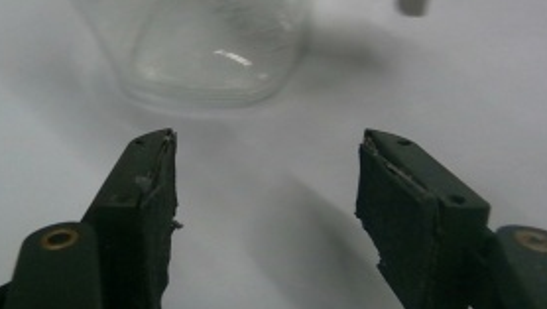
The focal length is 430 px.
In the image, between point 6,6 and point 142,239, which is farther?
point 6,6

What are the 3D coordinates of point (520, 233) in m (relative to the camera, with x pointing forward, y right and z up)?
(0.071, 0.038, -0.012)

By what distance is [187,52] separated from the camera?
16.5 cm

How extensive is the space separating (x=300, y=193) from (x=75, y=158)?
0.266 ft

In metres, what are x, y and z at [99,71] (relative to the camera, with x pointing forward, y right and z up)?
(0.165, -0.070, 0.033)

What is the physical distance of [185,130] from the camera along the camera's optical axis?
0.149 metres

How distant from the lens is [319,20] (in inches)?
6.58

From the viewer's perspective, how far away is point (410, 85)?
0.491ft

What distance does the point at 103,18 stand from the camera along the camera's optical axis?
179 mm

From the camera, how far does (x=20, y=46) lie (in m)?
0.176

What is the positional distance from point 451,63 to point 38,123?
0.501ft

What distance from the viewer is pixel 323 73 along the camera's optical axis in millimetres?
155

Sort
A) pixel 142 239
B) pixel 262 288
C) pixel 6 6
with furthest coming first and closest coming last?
pixel 6 6 → pixel 262 288 → pixel 142 239

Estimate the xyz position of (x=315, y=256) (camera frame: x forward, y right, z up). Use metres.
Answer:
(0.127, 0.012, -0.030)

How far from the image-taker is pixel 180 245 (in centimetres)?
13.1

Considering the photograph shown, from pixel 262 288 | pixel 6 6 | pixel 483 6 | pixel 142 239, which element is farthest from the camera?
pixel 6 6

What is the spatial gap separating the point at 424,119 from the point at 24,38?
16.7cm

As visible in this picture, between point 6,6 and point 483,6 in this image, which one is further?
point 6,6

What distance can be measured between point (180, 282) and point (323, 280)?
0.138ft

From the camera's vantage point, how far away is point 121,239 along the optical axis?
6.9 centimetres

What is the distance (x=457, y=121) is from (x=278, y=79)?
0.061 meters

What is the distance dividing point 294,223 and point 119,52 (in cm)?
10.1

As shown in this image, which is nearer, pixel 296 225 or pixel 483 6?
pixel 296 225
